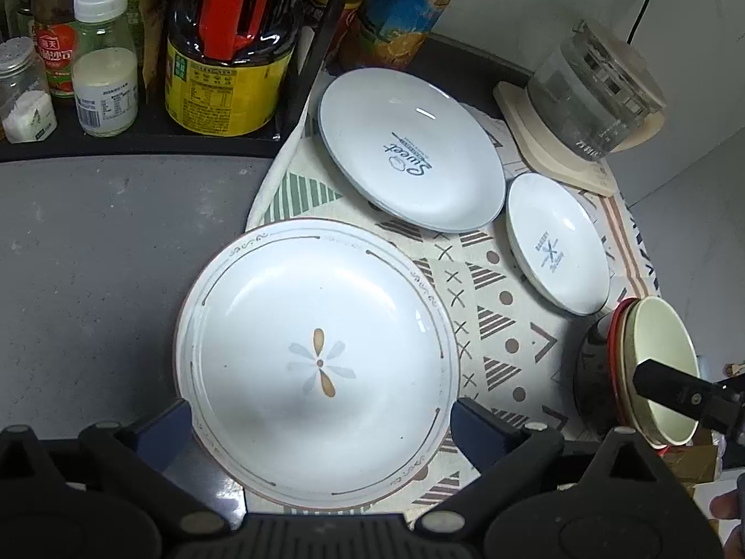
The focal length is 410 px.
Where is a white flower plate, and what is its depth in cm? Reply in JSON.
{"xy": [316, 360], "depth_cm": 29.5}
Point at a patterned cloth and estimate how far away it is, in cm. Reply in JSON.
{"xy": [515, 343], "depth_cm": 36.5}
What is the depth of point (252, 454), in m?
0.25
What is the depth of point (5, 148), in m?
0.26
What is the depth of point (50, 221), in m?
0.27
